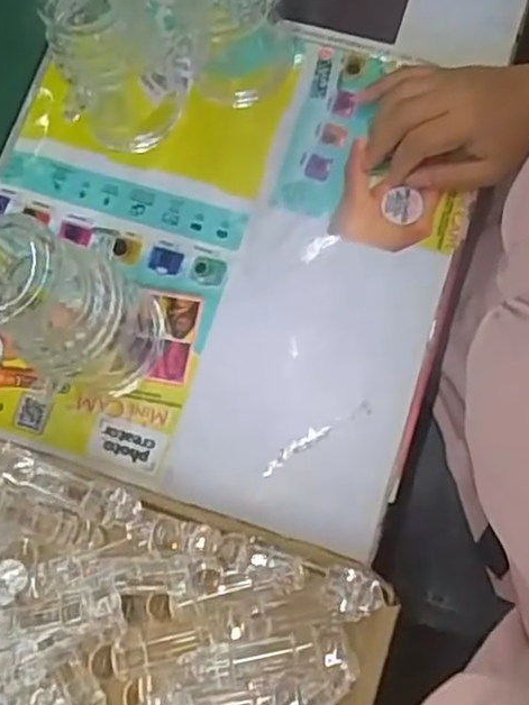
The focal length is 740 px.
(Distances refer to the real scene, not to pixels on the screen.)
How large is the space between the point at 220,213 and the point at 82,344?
165mm

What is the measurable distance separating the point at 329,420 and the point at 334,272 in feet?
0.330

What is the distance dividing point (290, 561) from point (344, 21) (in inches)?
15.04

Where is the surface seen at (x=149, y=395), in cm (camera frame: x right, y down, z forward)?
(-7.6, 2.8, 50.0)

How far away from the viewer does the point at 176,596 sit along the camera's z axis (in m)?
0.457

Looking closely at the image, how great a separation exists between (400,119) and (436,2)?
5.06 inches

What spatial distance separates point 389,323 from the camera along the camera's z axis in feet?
1.628

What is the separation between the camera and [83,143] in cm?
52.3

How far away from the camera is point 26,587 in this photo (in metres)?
0.444

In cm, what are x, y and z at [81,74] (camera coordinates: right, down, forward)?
(-11.0, -16.8, 43.7)

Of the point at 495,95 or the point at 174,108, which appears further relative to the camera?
the point at 174,108

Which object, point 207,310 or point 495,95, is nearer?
point 495,95

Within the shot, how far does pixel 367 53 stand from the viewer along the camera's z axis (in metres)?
0.528

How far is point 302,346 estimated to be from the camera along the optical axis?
50.1 centimetres

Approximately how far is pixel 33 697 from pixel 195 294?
0.258m

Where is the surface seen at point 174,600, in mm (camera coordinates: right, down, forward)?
(-53, 146, 457)

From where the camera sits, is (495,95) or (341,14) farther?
(341,14)

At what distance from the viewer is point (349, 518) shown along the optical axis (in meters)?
0.491

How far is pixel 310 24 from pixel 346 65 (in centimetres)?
4.3

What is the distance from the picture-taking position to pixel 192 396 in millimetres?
496

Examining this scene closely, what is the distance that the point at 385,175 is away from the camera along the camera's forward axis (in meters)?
0.506
